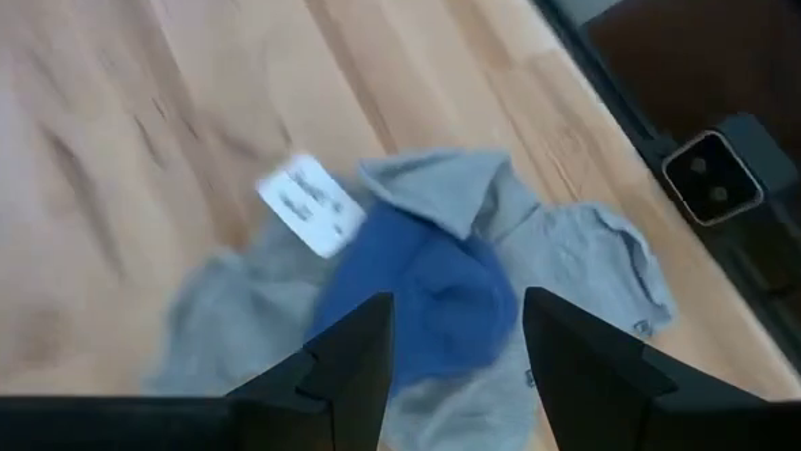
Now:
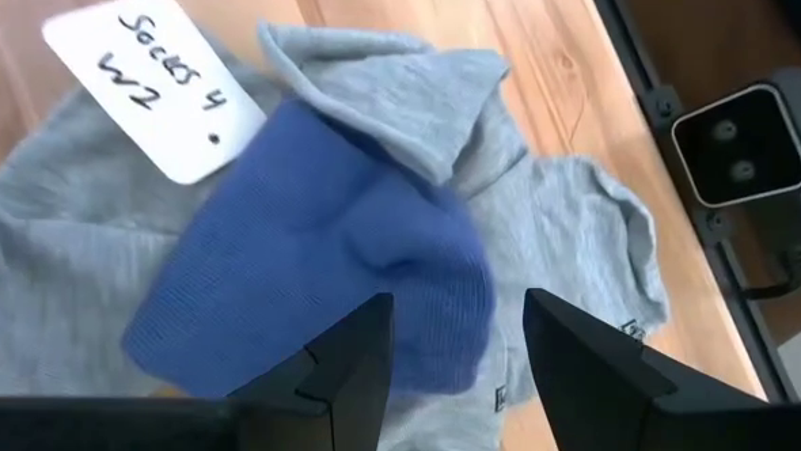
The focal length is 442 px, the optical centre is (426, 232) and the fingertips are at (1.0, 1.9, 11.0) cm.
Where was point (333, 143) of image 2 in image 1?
[403, 223]
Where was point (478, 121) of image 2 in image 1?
[493, 194]
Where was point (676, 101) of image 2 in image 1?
[672, 144]
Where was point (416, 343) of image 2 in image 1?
[458, 342]
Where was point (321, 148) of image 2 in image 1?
[396, 227]
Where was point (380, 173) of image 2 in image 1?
[432, 236]
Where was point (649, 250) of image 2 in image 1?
[646, 266]
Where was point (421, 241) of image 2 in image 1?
[459, 274]
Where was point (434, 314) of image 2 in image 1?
[468, 318]
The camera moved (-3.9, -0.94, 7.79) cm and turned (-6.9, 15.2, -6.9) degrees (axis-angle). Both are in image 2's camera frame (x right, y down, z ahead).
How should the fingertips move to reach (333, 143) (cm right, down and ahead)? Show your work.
Same point in image 1: (403, 223)
Lens distortion: small
With the camera's turn undone = (403, 223) rotated by (6.9, -15.2, 6.9) degrees = (285, 157)
Parallax in x = 285 - 333 = -48 px
Pixels from centre = 285 - 426 = -141 px
Depth = (focal length × move right - pixels from centre × move ahead) / parallax = (442 × (-3.9) - (-141) × 7.79) / (-48) = (-1723.8 - (-1098.39)) / (-48) = -625.41 / (-48) = 13.0 cm
Right of the camera = (x - centre x) × depth / focal length = (333 - 426) × 13.0 / 442 = -2.7 cm
Down from the camera = (y - centre y) × depth / focal length = (143 - 232) × 13.0 / 442 = -2.6 cm
Offset = (right, down, depth) - fingertips = (-2.7, -2.6, 13.0) - (1.0, 1.9, 11.0) = (-3.7, -4.5, 2.0) cm
If I closed now, would that point be between the fingertips? no
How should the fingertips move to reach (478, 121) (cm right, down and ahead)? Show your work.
Same point in image 1: (493, 194)
Lens distortion: small
With the camera's turn undone = (493, 194) rotated by (6.9, -15.2, 6.9) degrees = (383, 141)
Parallax in x = 383 - 478 = -95 px
Pixels from centre = 383 - 426 = -43 px
Depth = (focal length × move right - pixels from centre × move ahead) / parallax = (442 × (-3.9) - (-43) × 7.79) / (-95) = (-1723.8 - (-334.97)) / (-95) = -1388.83 / (-95) = 14.6 cm
Right of the camera = (x - centre x) × depth / focal length = (478 - 426) × 14.6 / 442 = 1.7 cm
Down from the camera = (y - centre y) × depth / focal length = (121 - 232) × 14.6 / 442 = -3.7 cm
Offset = (right, down, depth) - fingertips = (1.7, -3.7, 14.6) - (1.0, 1.9, 11.0) = (0.7, -5.6, 3.6) cm
If I closed now, would that point be between the fingertips? no
